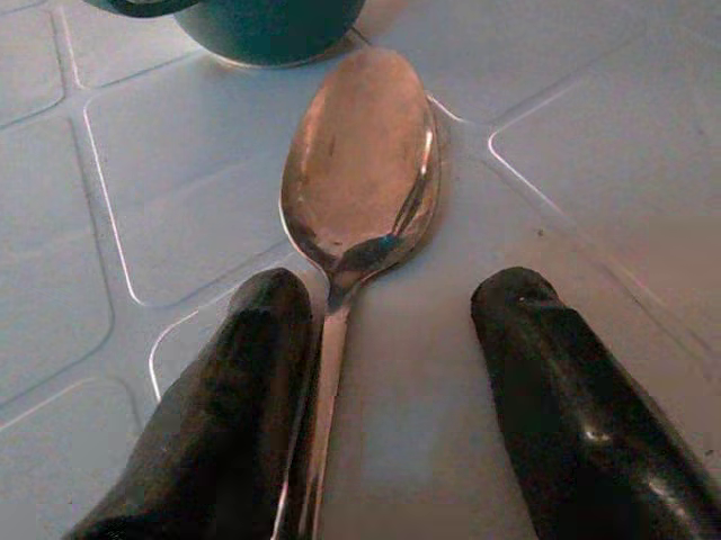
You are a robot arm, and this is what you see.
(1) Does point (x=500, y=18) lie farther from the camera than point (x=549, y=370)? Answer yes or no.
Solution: yes
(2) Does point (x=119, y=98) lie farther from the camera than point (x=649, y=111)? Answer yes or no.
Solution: yes
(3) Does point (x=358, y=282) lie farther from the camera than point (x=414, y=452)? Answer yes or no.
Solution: yes
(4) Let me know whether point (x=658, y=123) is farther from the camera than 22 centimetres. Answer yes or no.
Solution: no
